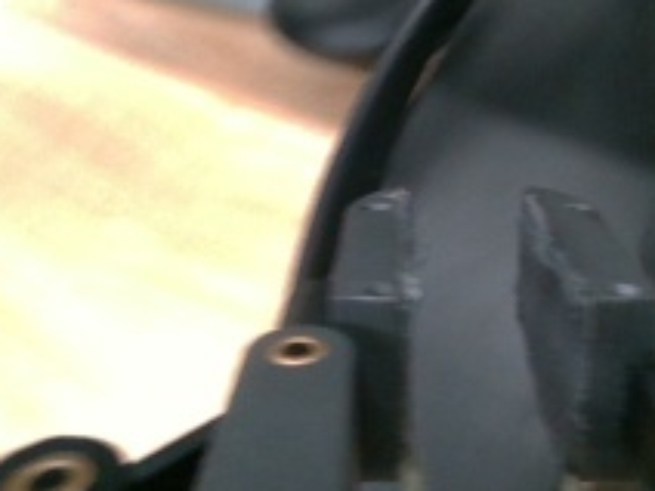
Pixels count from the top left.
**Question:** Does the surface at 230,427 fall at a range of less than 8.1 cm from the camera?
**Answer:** yes

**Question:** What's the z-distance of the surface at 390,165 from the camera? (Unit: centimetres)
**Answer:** Roughly 19.7 cm.

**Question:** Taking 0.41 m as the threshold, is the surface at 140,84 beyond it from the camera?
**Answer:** no

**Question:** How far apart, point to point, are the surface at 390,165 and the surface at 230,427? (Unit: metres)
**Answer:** Just about 0.143 m.

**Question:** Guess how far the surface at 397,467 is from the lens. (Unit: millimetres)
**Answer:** 77 mm, roughly.

